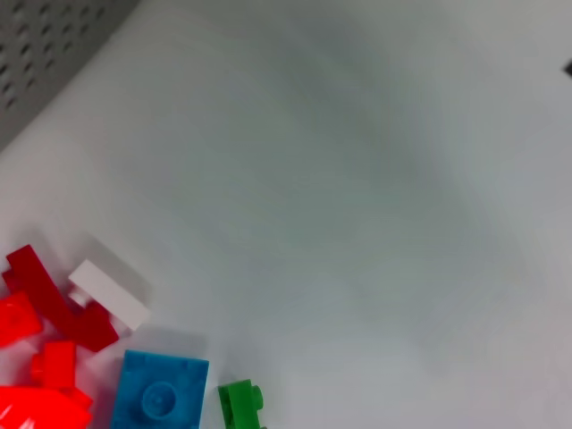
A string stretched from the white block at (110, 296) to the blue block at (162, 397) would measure four centimetres.
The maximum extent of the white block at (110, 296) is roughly three centimetres.
